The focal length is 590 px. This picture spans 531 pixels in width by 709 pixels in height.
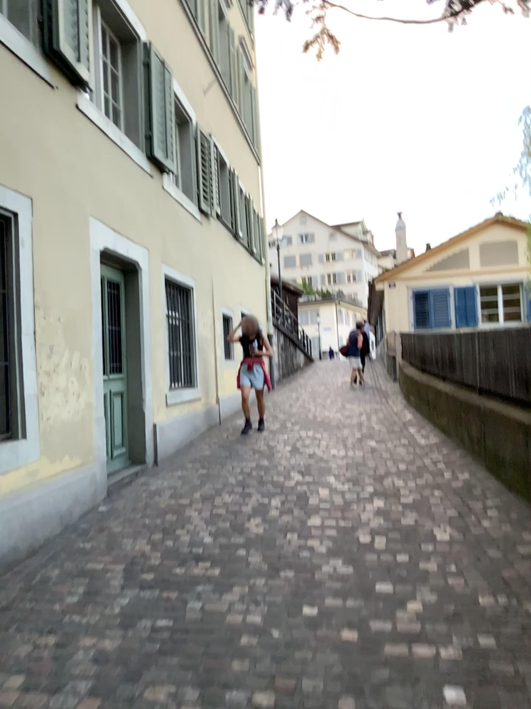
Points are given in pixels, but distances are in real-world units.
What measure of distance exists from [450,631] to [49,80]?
418 cm

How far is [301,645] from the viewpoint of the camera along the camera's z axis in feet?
8.48

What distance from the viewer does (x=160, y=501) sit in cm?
487

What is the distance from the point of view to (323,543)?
384 centimetres

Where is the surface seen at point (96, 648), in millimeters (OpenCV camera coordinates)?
(-731, 1313, 2566)

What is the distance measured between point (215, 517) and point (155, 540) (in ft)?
1.99

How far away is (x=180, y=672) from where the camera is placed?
7.93 feet

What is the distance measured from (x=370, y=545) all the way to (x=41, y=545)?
84.0 inches

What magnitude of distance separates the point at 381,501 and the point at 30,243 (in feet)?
10.9

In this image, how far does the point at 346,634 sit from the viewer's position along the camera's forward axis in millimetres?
2656

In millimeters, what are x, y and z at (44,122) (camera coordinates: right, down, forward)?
(-1517, -1549, 4055)

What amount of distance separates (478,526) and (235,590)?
186 cm

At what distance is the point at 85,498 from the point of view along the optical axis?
179 inches

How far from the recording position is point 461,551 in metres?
3.56

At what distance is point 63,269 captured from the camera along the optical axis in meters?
4.31

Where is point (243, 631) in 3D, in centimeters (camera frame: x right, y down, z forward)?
(-10, 130, 270)

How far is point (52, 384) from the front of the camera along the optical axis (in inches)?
162
